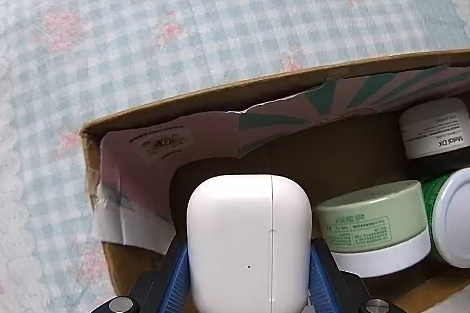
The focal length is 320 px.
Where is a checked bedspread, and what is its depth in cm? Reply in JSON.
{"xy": [94, 2], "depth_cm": 20.4}
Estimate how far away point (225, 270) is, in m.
0.10
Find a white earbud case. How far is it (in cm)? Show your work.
Pixel: (248, 247)
Endpoints: (188, 251), (309, 251)
Apparent size = 309 − 188 = 121 px
Physical size ≈ 4.2 cm
Distance = focal length × physical size ÷ apparent size = 320 × 4.2 ÷ 121 = 11.1 cm
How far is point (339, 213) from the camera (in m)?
0.18
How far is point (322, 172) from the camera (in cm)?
21.8
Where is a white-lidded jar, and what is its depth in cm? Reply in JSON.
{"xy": [467, 216], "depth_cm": 18.1}
